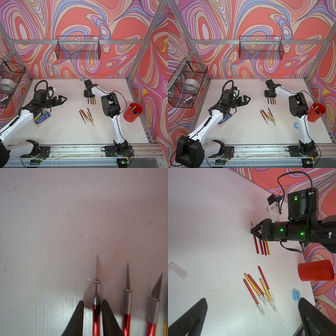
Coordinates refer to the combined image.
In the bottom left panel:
how far away is the red knife at (96, 311) from the camera in this shot
(Unit: inches)
=> about 4 inches
